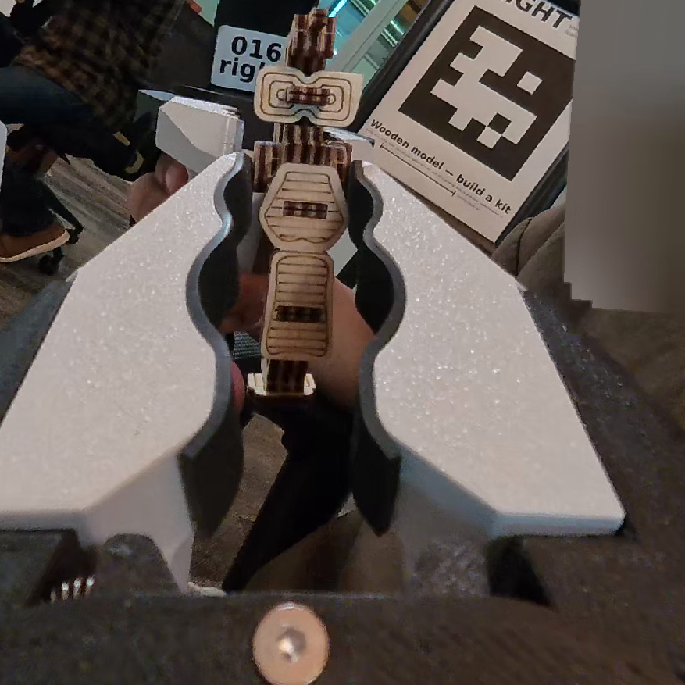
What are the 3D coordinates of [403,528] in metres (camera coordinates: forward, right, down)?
(0.081, 0.007, 0.021)

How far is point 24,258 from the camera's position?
2.114 m

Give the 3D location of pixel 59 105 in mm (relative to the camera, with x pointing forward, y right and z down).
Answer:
(1743, -857, -717)

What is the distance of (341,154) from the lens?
13.4 centimetres

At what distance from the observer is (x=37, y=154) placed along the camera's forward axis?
6.791 ft

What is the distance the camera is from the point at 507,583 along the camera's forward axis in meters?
0.071

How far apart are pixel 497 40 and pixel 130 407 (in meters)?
0.717

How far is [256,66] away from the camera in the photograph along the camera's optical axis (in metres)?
0.280

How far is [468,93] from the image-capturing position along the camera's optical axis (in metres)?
0.676

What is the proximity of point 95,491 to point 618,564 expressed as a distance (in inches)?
2.05

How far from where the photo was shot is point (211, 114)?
17.2 cm

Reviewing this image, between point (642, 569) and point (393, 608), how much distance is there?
25mm

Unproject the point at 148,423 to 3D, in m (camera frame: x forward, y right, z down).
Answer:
(0.075, -0.023, 0.009)

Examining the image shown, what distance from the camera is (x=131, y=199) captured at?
0.889 ft

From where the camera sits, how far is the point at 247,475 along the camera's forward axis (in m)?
1.742
